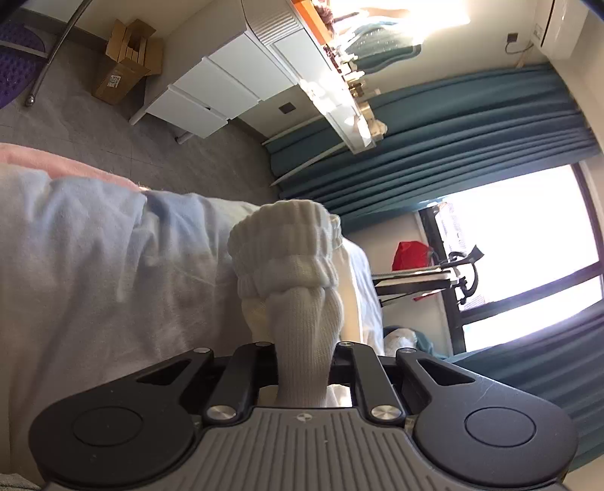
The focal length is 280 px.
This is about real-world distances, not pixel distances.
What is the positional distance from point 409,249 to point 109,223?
1547 millimetres

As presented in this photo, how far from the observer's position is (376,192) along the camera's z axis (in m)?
1.737

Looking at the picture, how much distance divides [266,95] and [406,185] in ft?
3.431

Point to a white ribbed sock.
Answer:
(291, 272)

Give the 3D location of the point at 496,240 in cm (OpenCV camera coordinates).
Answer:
(129.8, -15.9, 161.2)

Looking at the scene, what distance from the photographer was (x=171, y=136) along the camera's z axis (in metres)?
1.134

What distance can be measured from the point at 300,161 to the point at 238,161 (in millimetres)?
486

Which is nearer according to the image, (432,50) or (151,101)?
(151,101)

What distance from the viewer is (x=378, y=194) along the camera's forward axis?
172.9 centimetres

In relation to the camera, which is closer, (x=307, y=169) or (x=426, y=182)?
(x=426, y=182)

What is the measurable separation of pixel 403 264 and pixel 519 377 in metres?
1.102

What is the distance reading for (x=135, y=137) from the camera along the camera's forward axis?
3.061ft

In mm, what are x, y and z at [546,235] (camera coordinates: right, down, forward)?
(1693, -199, 1446)

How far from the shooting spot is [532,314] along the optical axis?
1.468 m

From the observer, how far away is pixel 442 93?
151.1 centimetres

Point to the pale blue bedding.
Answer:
(113, 264)

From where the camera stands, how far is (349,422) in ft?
0.191

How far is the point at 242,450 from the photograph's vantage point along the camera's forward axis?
0.157 ft

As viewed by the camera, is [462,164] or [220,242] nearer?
[220,242]

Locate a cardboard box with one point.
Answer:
(125, 60)
